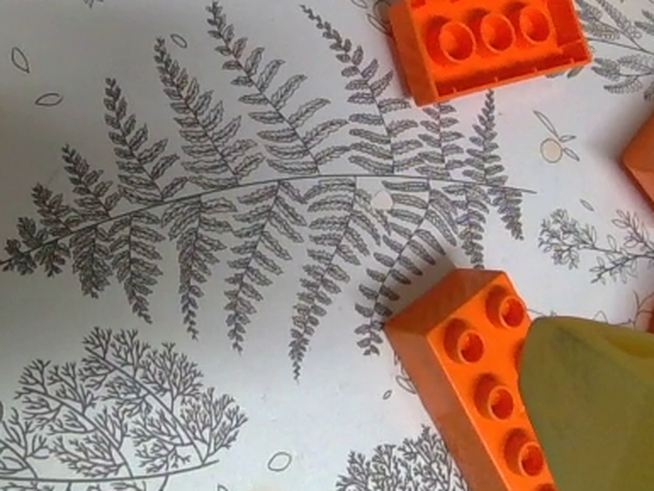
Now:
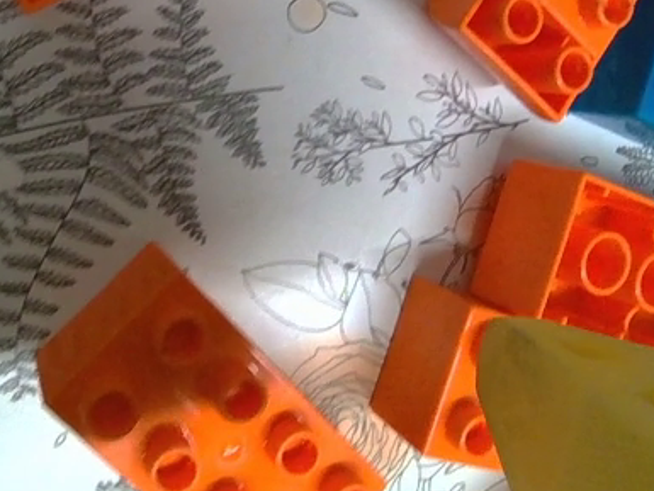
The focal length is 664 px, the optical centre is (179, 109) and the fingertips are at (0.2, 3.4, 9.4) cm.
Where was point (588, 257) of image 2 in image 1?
out of view
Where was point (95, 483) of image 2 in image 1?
[403, 438]
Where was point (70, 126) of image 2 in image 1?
[420, 181]
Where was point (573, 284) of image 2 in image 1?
out of view
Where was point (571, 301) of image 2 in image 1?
out of view
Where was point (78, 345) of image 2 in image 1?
[424, 316]
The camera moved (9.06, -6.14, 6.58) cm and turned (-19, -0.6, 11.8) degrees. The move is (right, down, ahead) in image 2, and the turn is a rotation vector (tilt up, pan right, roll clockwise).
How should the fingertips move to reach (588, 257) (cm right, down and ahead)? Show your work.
Match in image 1: out of view, so can't triangulate
Estimated depth ≈ 14.0 cm
Right of the camera = (x - centre x) * depth / focal length = (588 - 179) * 14.0 / 664 = 8.6 cm
Down from the camera = (y - centre y) * depth / focal length = (257 - 109) * 14.0 / 664 = 3.1 cm
Offset = (right, down, depth) - fingertips = (8.6, 3.1, 14.0) - (0.2, 3.4, 9.4) = (8.4, -0.3, 4.6) cm
If I closed now, would that point be between the fingertips? no
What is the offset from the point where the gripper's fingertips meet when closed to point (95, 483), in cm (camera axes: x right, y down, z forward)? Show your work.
Match in image 1: (403, 438)
Lens distortion: small
Corrected for the turn = (403, 438) rotated by (19, 0.6, -11.8) degrees = (427, 150)
Disparity in y = 150 - 483 = -333 px
Pixels from centre = 150 - 109 = 41 px
Depth = (focal length * move down - pixels from centre * move ahead) / disparity = (664 * (-6.14) - 41 * 6.58) / (-333) = (-4076.96 - 269.78) / (-333) = -4346.74 / (-333) = 13.1 cm
Right of the camera = (x - centre x) * depth / focal length = (95 - 179) * 13.1 / 664 = -1.7 cm
Down from the camera = (y - centre y) * depth / focal length = (483 - 109) * 13.1 / 664 = 7.4 cm
Offset = (right, down, depth) - fingertips = (-1.7, 7.4, 13.1) - (0.2, 3.4, 9.4) = (-1.9, 4.0, 3.7) cm
If I closed now, would that point be between the fingertips? no
